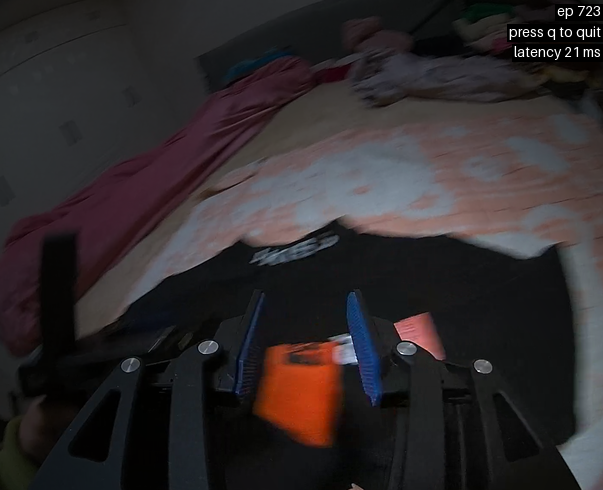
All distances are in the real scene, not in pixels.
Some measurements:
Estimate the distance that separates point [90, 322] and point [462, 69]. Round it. ~135 centimetres.
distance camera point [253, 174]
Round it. ~59 centimetres.
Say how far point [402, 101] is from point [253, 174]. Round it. ~49 centimetres.
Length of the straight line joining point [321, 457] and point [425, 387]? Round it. ~14 centimetres.
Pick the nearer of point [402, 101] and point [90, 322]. Point [90, 322].
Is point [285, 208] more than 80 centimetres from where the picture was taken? Nope.
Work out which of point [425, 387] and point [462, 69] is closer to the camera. Point [425, 387].
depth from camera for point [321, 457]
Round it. ~14 centimetres.
